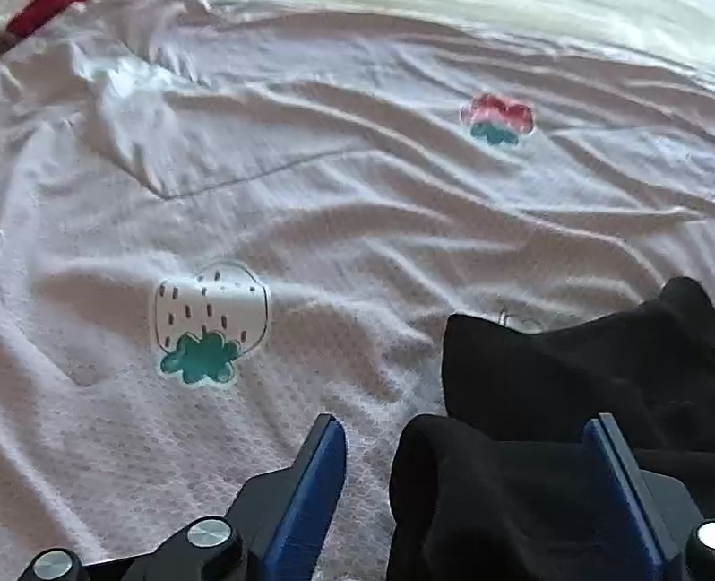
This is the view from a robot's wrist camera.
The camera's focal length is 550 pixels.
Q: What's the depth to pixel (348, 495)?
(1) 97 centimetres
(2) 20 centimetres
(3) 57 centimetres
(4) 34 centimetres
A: 2
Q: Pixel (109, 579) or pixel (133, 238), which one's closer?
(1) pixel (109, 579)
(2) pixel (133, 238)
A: 1
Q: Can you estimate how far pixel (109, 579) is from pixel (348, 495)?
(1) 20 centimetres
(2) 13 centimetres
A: 2
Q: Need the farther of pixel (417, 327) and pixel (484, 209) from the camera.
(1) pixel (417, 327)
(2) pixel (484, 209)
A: 2
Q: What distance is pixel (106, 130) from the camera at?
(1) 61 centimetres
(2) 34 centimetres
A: 2
